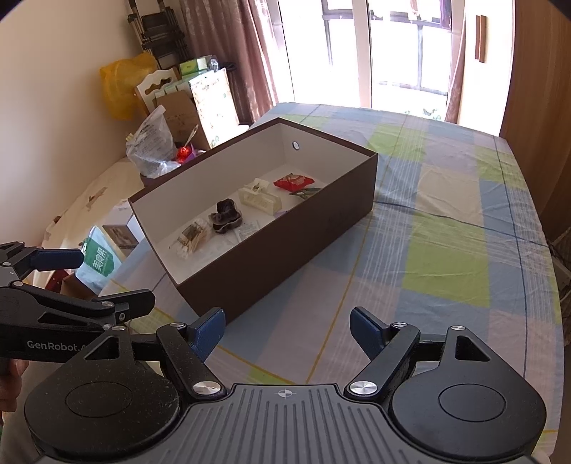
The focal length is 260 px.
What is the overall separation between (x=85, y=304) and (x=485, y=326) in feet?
1.444

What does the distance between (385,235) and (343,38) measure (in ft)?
5.935

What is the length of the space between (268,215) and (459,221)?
0.364 metres

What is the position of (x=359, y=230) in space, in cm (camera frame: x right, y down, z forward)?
(12.8, -2.8, 44.1)

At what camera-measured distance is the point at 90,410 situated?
3.9 cm

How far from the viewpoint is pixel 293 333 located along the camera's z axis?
1.115ft

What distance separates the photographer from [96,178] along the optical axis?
1.420m

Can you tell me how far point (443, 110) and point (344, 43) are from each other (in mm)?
879

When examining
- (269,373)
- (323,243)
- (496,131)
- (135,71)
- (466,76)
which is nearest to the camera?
(269,373)

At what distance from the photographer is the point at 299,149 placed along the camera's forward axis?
53.3 cm

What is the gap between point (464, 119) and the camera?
43.04 inches

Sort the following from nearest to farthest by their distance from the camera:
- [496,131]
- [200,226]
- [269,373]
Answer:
[269,373], [200,226], [496,131]

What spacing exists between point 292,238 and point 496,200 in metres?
0.467

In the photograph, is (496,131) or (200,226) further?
(496,131)

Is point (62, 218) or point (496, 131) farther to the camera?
point (62, 218)

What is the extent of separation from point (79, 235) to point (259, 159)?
1.121 meters

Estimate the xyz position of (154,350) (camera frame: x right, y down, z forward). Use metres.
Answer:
(-0.046, 0.037, 0.081)

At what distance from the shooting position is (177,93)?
1107 mm

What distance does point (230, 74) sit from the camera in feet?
5.182

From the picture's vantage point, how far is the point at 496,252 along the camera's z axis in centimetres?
36.0

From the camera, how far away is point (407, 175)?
52.3cm

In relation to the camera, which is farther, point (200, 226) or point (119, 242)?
point (119, 242)

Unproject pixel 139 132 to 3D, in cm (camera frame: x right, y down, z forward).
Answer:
(-70.4, -55.2, 106.4)
